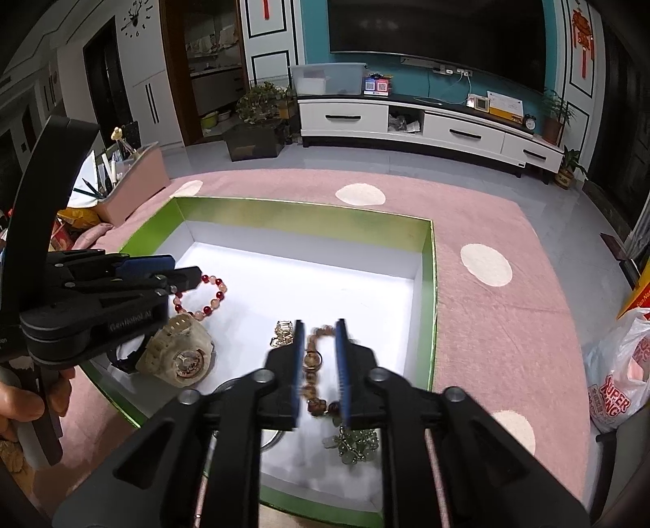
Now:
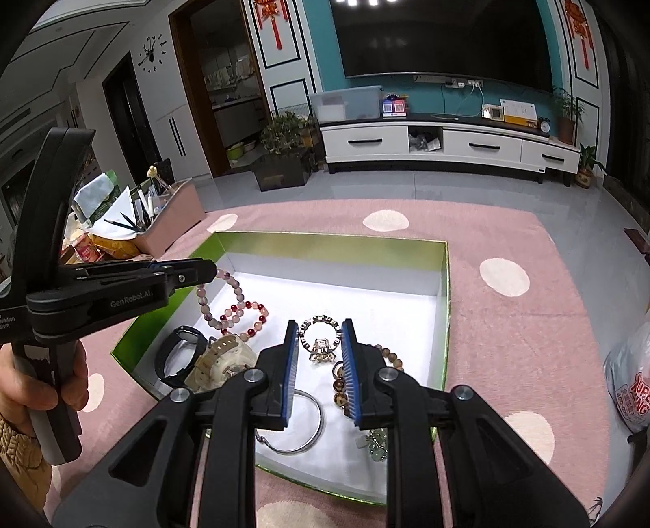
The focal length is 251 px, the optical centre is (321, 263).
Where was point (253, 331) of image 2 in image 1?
[209, 309]
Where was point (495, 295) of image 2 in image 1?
[477, 283]
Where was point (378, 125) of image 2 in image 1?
[358, 102]
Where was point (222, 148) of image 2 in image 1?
[196, 117]
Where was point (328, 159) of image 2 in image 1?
[303, 132]
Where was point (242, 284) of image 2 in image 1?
[200, 256]
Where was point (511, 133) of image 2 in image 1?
[495, 124]
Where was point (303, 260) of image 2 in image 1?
[268, 231]
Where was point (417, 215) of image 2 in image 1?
[396, 192]
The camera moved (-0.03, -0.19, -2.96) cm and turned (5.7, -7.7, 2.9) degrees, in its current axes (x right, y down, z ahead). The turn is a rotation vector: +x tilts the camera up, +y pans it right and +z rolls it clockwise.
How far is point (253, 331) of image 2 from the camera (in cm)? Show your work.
In image 1: (209, 309)
Lens distortion: too large to triangulate
Depth ≈ 25.9 cm
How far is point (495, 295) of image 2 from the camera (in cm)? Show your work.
In image 1: (477, 283)
Lens distortion: too large to triangulate
Depth ≈ 23.1 cm
